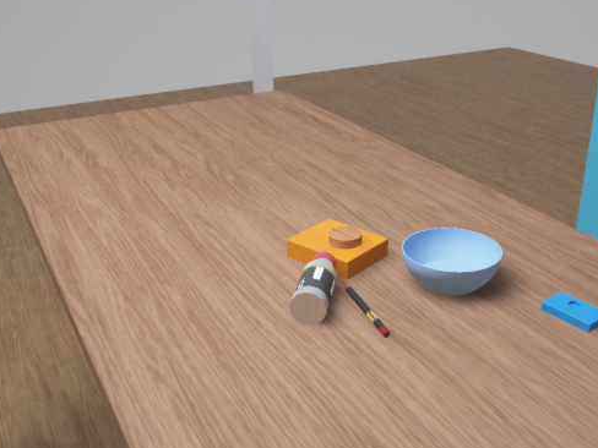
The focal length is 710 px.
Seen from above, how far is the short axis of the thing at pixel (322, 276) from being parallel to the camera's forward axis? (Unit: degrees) 79 degrees.
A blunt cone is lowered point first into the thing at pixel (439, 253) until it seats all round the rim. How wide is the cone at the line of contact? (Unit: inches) 5 inches.
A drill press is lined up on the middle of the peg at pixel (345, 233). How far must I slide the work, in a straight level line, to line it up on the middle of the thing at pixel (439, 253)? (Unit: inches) 6 inches.
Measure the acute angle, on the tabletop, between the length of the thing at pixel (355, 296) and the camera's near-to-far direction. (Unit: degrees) 19 degrees.
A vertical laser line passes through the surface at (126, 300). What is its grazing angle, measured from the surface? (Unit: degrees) 90 degrees.
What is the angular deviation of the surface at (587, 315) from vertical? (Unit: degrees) 89 degrees.
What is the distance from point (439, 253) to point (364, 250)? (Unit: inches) 4 inches.
